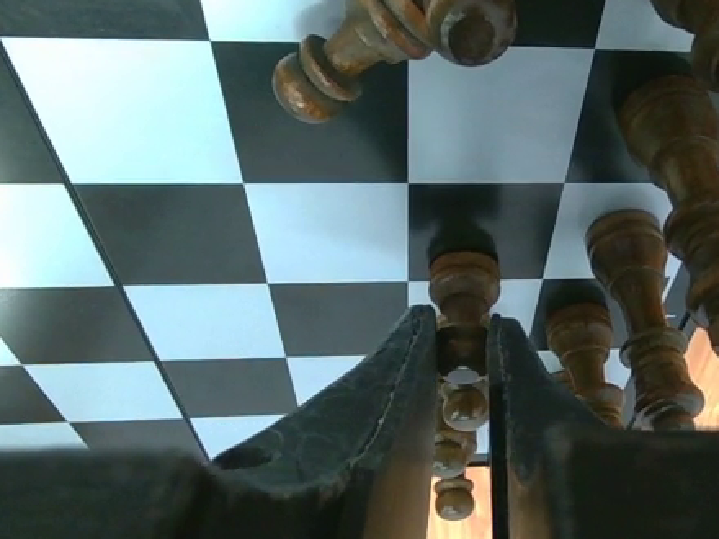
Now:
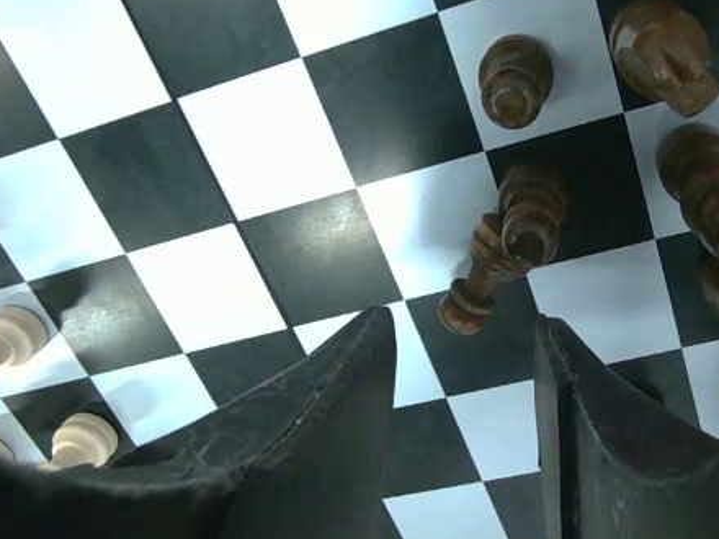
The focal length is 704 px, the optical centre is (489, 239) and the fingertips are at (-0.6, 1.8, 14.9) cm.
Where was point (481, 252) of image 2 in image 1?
[369, 11]
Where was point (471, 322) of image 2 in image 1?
[323, 108]
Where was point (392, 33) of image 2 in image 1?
out of view
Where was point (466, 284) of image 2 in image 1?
[326, 48]
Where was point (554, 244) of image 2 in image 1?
[509, 39]
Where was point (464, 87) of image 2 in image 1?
out of view
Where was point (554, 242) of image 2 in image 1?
[510, 37]
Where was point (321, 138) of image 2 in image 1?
out of view
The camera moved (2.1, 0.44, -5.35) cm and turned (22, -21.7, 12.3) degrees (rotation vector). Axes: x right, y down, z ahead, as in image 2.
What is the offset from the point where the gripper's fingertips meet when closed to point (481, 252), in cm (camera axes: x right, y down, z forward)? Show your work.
Same point in image 1: (369, 11)
Lens distortion: small
With the camera's turn undone = (369, 11) rotated by (-22, 21.7, -12.3) degrees = (624, 291)
Disparity in x = 624 - 481 = 143 px
Pixels from centre = 624 - 489 = 135 px
Depth = (focal length * move right - pixels from centre * move ahead) / disparity = (704 * 2.1 - 135 * (-5.35)) / 143 = (1478.4 - (-722.25)) / 143 = 2200.65 / 143 = 15.4 cm
Right of the camera = (x - centre x) * depth / focal length = (481 - 489) * 15.4 / 704 = -0.2 cm
Down from the camera = (y - centre y) * depth / focal length = (252 - 239) * 15.4 / 704 = 0.3 cm
From the fingertips = (right, down, depth) - fingertips = (-0.2, 0.3, 15.4) - (-0.6, 1.8, 14.9) = (0.4, -1.5, 0.5) cm
Between the fingers? maybe
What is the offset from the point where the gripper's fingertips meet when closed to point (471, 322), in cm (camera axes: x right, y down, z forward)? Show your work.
Same point in image 1: (323, 108)
Lens distortion: small
With the camera's turn undone = (323, 108) rotated by (-22, 21.7, -12.3) degrees = (600, 392)
Disparity in x = 600 - 471 = 129 px
Pixels from centre = 600 - 489 = 111 px
Depth = (focal length * move right - pixels from centre * move ahead) / disparity = (704 * 2.1 - 111 * (-5.35)) / 129 = (1478.4 - (-593.85)) / 129 = 2072.25 / 129 = 16.1 cm
Right of the camera = (x - centre x) * depth / focal length = (471 - 489) * 16.1 / 704 = -0.4 cm
Down from the camera = (y - centre y) * depth / focal length = (322 - 239) * 16.1 / 704 = 1.9 cm
From the fingertips = (right, down, depth) - fingertips = (-0.4, 1.9, 16.1) - (-0.6, 1.8, 14.9) = (0.2, 0.1, 1.2) cm
Between the fingers? maybe
